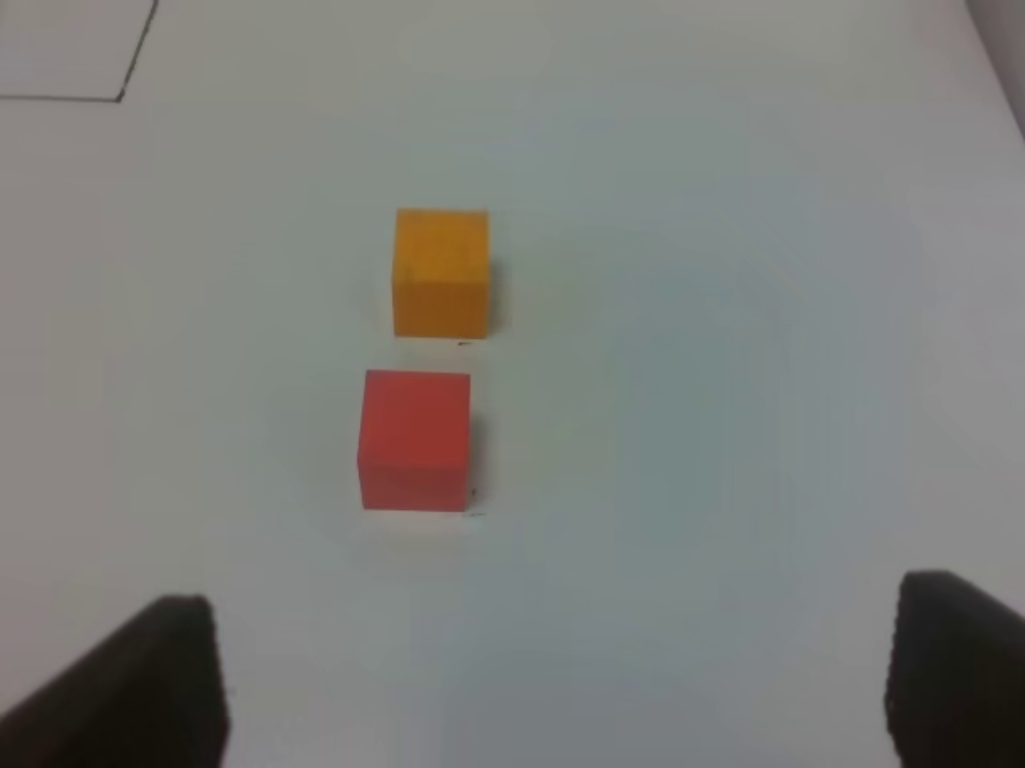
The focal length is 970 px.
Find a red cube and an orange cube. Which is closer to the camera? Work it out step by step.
Red cube: pixel (414, 431), depth ≈ 36.4 cm
Orange cube: pixel (439, 271), depth ≈ 41.1 cm
Compare the depths: 36.4 < 41.1
Answer: red cube
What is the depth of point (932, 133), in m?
0.569
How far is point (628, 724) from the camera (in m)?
0.346
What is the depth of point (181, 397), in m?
0.414
